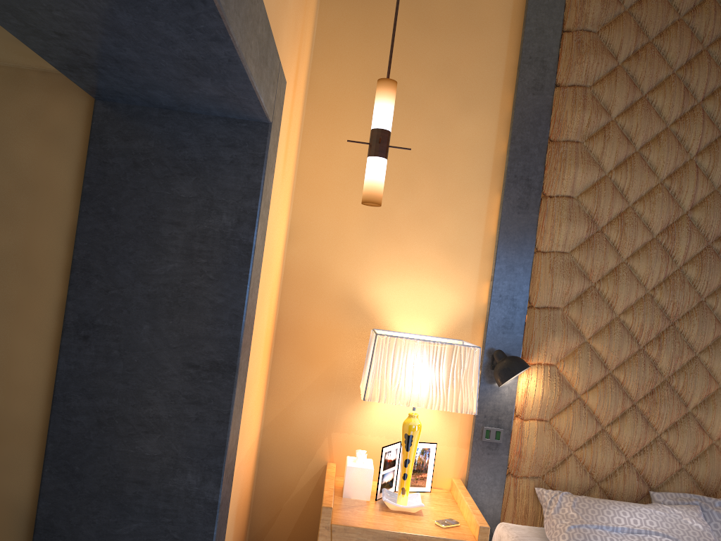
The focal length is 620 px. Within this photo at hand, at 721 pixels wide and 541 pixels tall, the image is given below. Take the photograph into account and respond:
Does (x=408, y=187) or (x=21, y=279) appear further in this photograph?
(x=408, y=187)

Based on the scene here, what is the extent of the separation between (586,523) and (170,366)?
2.06 meters

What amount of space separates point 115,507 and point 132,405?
1.10 feet

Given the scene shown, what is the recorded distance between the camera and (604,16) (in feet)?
10.7

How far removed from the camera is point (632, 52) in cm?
328

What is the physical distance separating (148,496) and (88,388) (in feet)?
1.32

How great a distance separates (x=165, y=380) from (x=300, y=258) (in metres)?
1.38

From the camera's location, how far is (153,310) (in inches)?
80.4

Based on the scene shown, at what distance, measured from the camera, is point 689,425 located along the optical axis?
127 inches

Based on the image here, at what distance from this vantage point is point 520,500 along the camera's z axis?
3204 mm

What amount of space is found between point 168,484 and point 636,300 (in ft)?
8.10

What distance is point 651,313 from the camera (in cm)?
323

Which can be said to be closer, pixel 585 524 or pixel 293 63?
pixel 293 63

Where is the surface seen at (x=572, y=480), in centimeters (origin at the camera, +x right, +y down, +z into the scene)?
(109, 101, 321)

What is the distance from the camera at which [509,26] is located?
132 inches

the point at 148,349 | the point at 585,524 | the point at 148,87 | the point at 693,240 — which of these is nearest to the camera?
the point at 148,87

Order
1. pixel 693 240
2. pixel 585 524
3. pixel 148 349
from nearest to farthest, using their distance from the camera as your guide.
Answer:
pixel 148 349
pixel 585 524
pixel 693 240

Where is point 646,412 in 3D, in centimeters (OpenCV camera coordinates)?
(148, 67, 325)

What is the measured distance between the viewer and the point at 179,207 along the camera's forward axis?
80.8 inches

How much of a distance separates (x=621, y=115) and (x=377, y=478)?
2.30 meters

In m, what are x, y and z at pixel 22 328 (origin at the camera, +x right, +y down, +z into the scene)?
(-1.12, 0.15, 2.07)

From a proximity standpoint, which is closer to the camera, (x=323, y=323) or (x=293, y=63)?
(x=293, y=63)

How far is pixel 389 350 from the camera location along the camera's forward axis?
272cm
